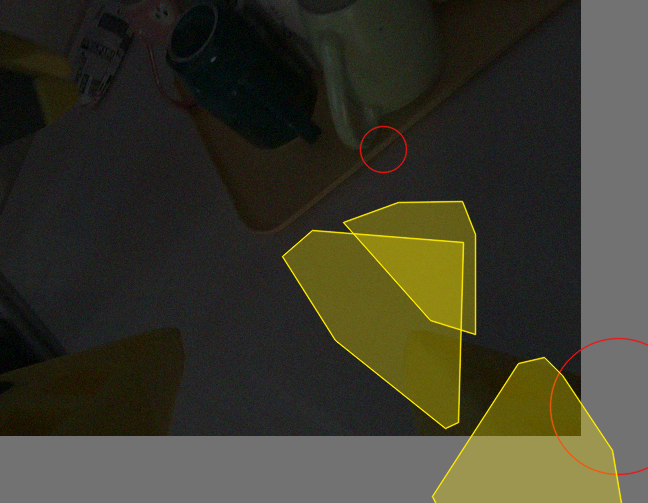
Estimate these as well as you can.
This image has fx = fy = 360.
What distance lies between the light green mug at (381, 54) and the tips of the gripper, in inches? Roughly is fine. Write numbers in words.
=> seven inches
